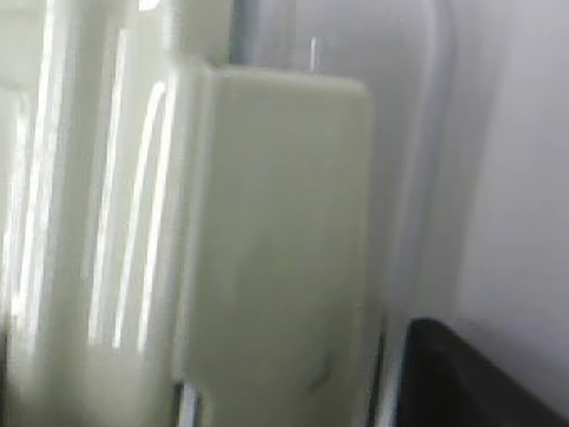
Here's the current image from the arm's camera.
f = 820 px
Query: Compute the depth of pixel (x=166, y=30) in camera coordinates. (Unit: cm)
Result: 8.5 centimeters
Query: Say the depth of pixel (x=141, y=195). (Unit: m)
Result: 0.087 meters
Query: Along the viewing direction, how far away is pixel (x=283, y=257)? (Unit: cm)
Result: 9.4 centimeters
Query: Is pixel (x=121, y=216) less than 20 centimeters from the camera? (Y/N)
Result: Y
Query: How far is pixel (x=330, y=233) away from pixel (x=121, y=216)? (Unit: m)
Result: 0.025 meters
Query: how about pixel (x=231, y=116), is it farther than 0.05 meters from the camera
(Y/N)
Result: Y
